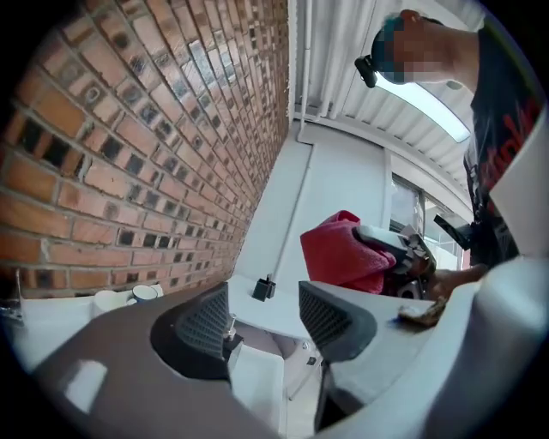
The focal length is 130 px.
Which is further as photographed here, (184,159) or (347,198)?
(347,198)

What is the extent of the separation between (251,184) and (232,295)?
2.642ft

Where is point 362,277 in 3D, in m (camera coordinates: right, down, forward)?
(0.088, 0.061, 0.114)

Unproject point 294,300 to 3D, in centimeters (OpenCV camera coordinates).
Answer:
(14.3, 66.7, 95.2)

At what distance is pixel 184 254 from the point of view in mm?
496

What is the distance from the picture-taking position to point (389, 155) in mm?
1336

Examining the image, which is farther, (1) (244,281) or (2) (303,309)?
(1) (244,281)

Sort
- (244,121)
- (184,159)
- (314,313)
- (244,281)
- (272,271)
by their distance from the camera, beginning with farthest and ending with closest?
(272,271)
(244,281)
(244,121)
(184,159)
(314,313)

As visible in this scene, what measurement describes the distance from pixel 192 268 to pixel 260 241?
0.727 m

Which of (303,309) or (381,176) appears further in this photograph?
(381,176)

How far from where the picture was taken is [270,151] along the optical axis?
45.30 inches

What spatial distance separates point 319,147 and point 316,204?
0.751 metres

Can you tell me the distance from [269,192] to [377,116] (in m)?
1.747

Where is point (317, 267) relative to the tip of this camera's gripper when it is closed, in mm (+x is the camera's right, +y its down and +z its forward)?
(43, 8, 44)

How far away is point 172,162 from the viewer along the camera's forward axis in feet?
1.052

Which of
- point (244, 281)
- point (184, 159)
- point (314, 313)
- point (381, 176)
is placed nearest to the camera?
point (314, 313)

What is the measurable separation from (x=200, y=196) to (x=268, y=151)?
0.820 metres

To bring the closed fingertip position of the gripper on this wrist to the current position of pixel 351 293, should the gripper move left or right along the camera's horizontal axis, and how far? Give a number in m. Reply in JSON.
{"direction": "right", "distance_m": 0.044}

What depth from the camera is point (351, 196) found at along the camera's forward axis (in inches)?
50.21

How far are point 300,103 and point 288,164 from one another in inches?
39.58

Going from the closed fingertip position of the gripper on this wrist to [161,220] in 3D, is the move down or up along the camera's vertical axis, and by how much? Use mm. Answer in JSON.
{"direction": "up", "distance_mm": 48}

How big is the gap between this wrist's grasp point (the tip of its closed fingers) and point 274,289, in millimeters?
922

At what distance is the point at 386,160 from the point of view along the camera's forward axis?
1321 millimetres

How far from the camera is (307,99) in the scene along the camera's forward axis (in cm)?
136.1

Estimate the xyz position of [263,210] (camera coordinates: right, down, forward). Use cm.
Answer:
(-13.7, -8.8, 131.4)

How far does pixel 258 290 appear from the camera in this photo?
779 millimetres

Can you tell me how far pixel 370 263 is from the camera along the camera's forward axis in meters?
0.112
